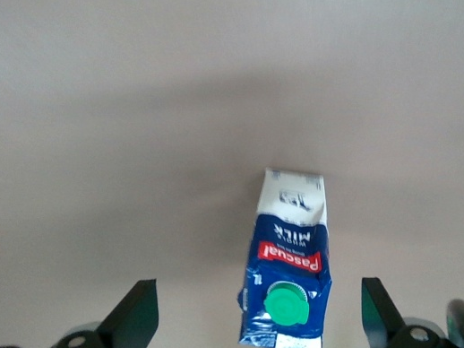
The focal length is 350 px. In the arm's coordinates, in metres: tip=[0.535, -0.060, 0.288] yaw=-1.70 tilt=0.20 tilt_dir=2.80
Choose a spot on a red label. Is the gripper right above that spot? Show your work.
Red label: at (269, 252)
Where the gripper would land: (281, 135)
Gap right in the image ≈ -0.006 m
Gap up in the image ≈ -0.069 m
Image right, in the arm's axes = (cos(yaw), sin(yaw)) = (cos(-1.70), sin(-1.70)) = (-0.129, -0.992)
Image up, in the arm's axes = (-sin(yaw), cos(yaw)) = (0.992, -0.129)
Move = gap right * image right + gap up * image up = -0.006 * (-0.129, -0.992) + (-0.069) * (0.992, -0.129) = (-0.068, 0.015) m
Goal = tip + move = (0.535, -0.060) + (-0.068, 0.015) = (0.467, -0.045) m
Distance to move = sqrt((-0.068)^2 + 0.015^2) = 0.070 m
Lined up (within 0.02 m)? 0.070 >= 0.02, so no
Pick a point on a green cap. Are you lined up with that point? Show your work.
Green cap: at (287, 306)
Where the gripper would land: (281, 135)
Gap right in the image ≈ 0.011 m
Gap up in the image ≈ -0.093 m
Image right, in the arm's axes = (cos(yaw), sin(yaw)) = (cos(-1.70), sin(-1.70)) = (-0.129, -0.992)
Image up, in the arm's axes = (-sin(yaw), cos(yaw)) = (0.992, -0.129)
Move = gap right * image right + gap up * image up = 0.011 * (-0.129, -0.992) + (-0.093) * (0.992, -0.129) = (-0.094, 0.001) m
Goal = tip + move = (0.535, -0.060) + (-0.094, 0.001) = (0.441, -0.059) m
Distance to move = sqrt((-0.094)^2 + 0.001^2) = 0.094 m
Lined up (within 0.02 m)? 0.094 >= 0.02, so no
